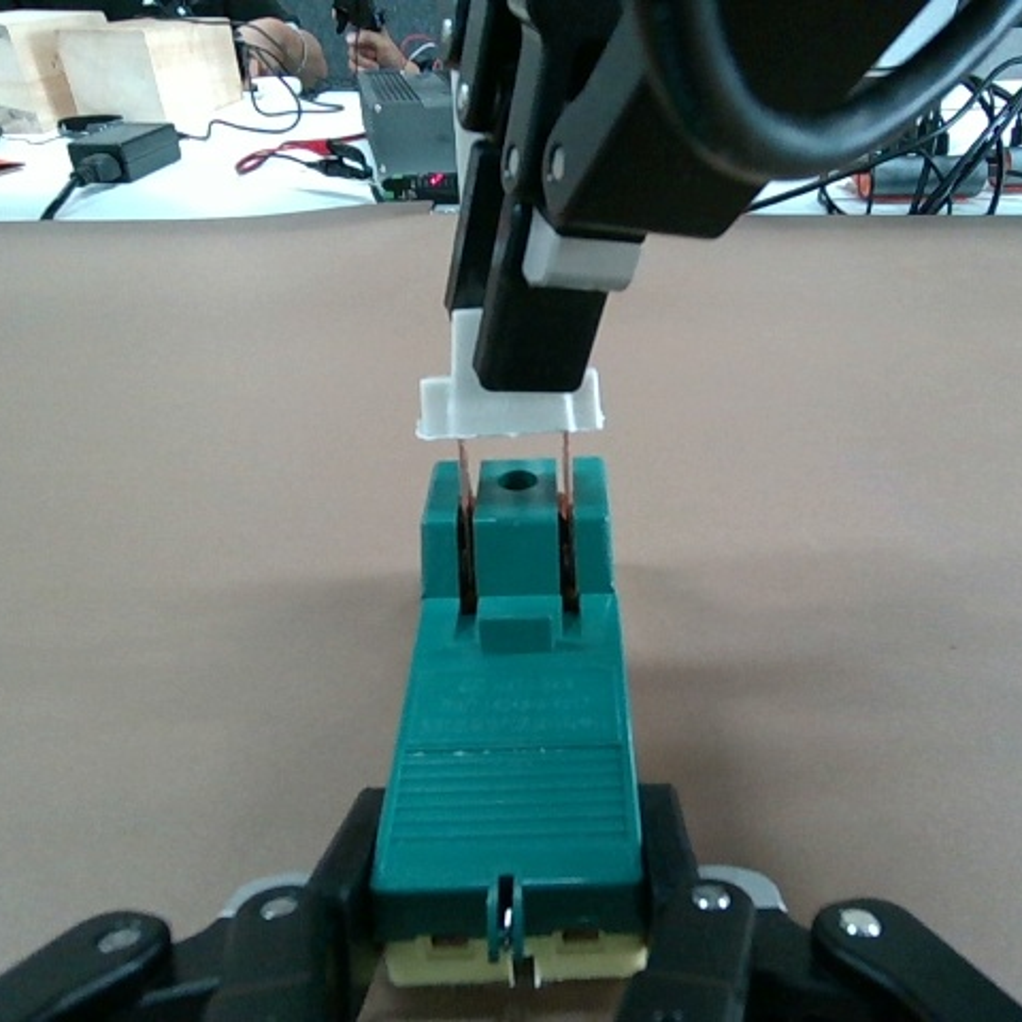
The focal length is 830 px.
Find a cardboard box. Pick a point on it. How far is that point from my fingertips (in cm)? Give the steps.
Where the fingertips would meet: pixel (519, 832), depth ~ 16.4 cm
Cardboard box: pixel (169, 73), depth ~ 85.8 cm
Ahead = object depth - fingertip depth = 85.8 - 16.4 = 69.4 cm
Right of the fingertips ~ -41.1 cm
Down from the fingertips ~ -53.1 cm
Distance = sqrt(ahead**2 + right**2 + down**2) = sqrt(69.4**2 + (-41.1)**2 + (-53.1)**2) = 96.6 cm
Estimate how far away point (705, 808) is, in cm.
16.8
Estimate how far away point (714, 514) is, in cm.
25.7
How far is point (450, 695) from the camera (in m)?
0.15
